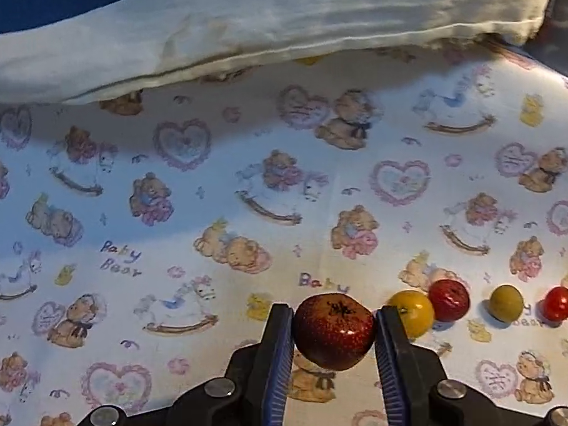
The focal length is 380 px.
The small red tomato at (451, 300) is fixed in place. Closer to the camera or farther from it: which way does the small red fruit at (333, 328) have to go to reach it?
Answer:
Farther
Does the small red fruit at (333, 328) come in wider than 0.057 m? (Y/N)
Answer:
N
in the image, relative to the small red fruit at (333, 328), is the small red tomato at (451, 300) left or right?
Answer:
Right
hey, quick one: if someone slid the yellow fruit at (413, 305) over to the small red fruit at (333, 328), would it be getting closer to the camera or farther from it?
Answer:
Closer
